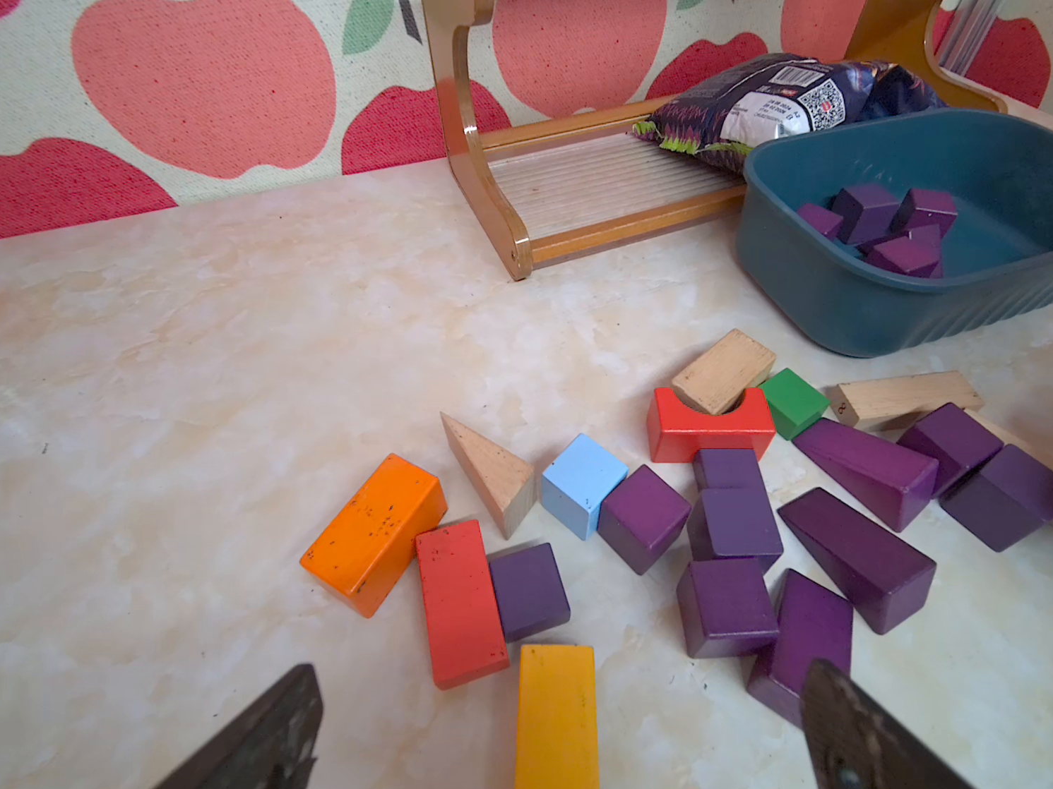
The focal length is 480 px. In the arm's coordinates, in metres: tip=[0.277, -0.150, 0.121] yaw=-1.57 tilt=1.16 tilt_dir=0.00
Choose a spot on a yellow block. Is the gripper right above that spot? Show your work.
Yellow block: at (557, 770)
Spot straight below the gripper: (554, 746)
Offset right in the picture ≈ 0.001 m
Offset up in the picture ≈ -0.006 m
Picture right, in the arm's axes = (cos(yaw), sin(yaw)) = (cos(-1.57), sin(-1.57)) = (0.001, -1.000)
Picture up, in the arm's axes = (-sin(yaw), cos(yaw)) = (1.000, 0.001)
Move = offset right · picture right + offset up · picture up = 0.001 · (0.001, -1.000) + (-0.006) · (1.000, 0.001) = (-0.006, -0.001) m
New position = tip + move = (0.277, -0.150) + (-0.006, -0.001) = (0.271, -0.151) m
Length of the move = √((-0.006)² + (-0.001)²) = 0.006 m
Lined up (within 0.02 m)? 0.006 < 0.02, so yes
